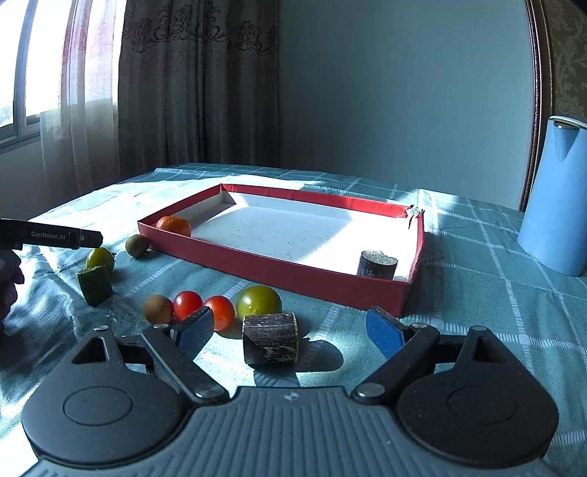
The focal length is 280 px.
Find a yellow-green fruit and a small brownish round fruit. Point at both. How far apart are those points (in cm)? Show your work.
Yellow-green fruit: at (259, 298), depth ≈ 19.2 cm
Small brownish round fruit: at (137, 244), depth ≈ 28.8 cm
Offset across the image ≈ 16.2 cm
Depth offset = 28.8 − 19.2 = 9.6 cm
Straight-line distance = √(offset across the image² + depth offset²) = √(16.2² + 9.6²) = 18.8 cm
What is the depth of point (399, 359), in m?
0.07
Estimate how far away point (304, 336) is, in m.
0.20
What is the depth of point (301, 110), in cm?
128.0
